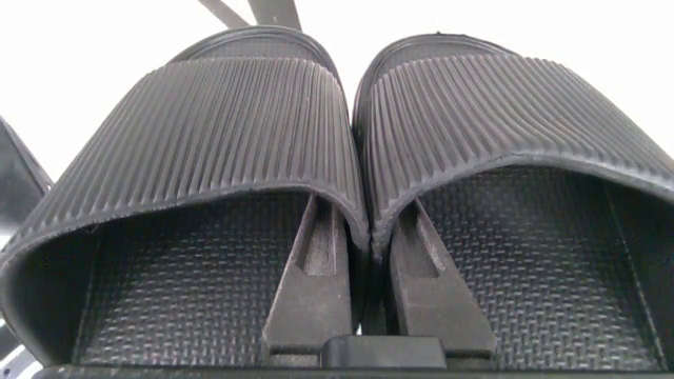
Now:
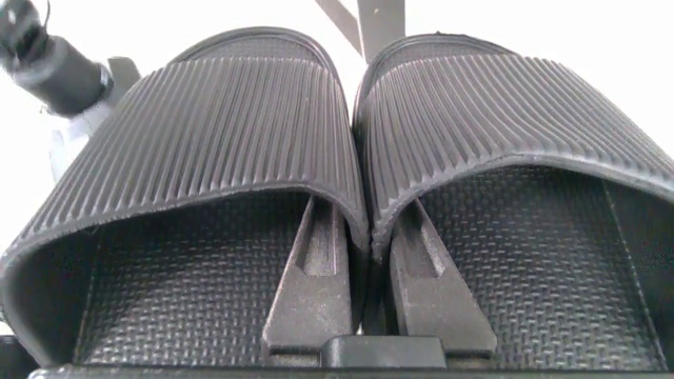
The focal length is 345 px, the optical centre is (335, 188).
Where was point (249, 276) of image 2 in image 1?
moved
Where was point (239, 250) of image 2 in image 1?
moved
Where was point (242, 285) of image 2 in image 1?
moved
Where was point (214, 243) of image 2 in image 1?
moved
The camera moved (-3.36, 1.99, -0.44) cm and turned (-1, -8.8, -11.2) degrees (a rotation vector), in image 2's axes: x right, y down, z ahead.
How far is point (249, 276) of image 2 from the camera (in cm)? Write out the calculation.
Same point in image 1: it moved, so can't triangulate
Depth ≈ 10.2 cm
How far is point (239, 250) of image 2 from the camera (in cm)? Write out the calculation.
Same point in image 1: it moved, so can't triangulate
Depth ≈ 10.7 cm
